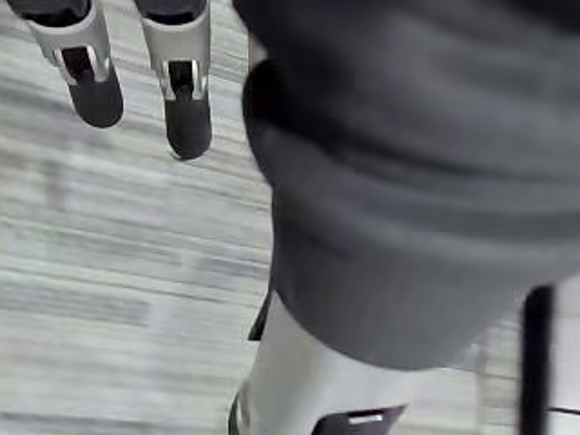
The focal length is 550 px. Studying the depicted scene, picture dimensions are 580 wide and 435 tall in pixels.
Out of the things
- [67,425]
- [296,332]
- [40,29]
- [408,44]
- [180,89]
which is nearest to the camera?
[408,44]

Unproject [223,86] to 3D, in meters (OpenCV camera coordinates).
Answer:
(-0.080, -0.157, 0.651)

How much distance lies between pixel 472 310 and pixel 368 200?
0.028 metres

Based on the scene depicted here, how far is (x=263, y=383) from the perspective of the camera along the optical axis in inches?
5.26

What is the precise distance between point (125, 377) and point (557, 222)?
1.856 ft

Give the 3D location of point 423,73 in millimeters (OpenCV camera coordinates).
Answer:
(14, -15, 57)

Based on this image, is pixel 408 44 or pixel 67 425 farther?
pixel 67 425

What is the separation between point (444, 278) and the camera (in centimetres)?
7.4

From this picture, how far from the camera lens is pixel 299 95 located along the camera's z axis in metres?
0.068

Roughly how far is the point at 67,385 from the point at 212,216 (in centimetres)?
23.5

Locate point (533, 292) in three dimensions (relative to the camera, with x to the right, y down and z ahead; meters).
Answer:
(0.358, 0.112, 0.838)

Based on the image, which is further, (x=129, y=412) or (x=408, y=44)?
(x=129, y=412)

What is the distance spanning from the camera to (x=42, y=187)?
54.9 cm

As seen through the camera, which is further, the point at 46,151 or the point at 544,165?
the point at 46,151

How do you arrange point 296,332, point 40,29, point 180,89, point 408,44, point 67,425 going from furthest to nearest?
point 67,425 > point 180,89 > point 40,29 > point 296,332 > point 408,44

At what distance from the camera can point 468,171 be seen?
0.062 metres

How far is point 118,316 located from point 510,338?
0.566 meters

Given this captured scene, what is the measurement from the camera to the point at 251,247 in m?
0.646

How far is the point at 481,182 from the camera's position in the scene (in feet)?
0.206

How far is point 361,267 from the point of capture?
75mm

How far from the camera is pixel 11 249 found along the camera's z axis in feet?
1.742

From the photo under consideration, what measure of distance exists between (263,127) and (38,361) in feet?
1.773

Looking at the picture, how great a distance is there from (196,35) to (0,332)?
1.558ft
